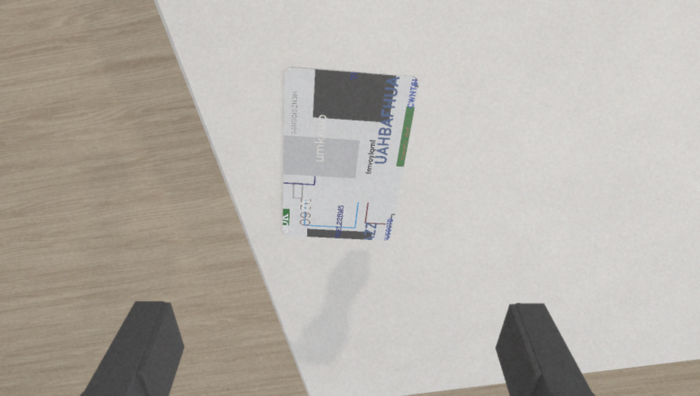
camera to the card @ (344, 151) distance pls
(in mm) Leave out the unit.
206
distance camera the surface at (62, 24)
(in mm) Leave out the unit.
883
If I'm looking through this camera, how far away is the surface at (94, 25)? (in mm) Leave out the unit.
887
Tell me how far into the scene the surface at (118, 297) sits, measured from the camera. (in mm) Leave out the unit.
1310
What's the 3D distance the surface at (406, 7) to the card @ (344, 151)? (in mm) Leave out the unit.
64
